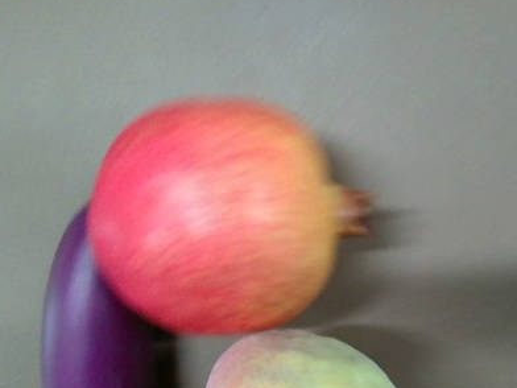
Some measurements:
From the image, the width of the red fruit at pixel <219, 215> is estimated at 8 cm.
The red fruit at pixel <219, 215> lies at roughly 14 cm from the camera.
